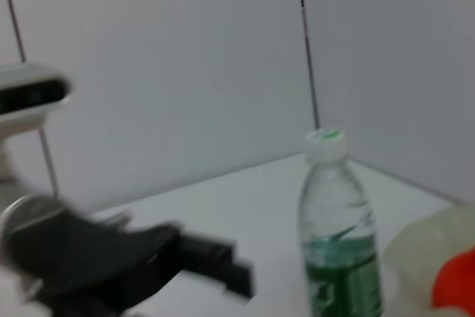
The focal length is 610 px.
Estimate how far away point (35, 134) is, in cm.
80.5
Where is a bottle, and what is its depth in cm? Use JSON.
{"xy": [339, 255], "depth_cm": 45.5}
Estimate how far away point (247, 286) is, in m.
0.400
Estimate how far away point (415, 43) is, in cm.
73.5
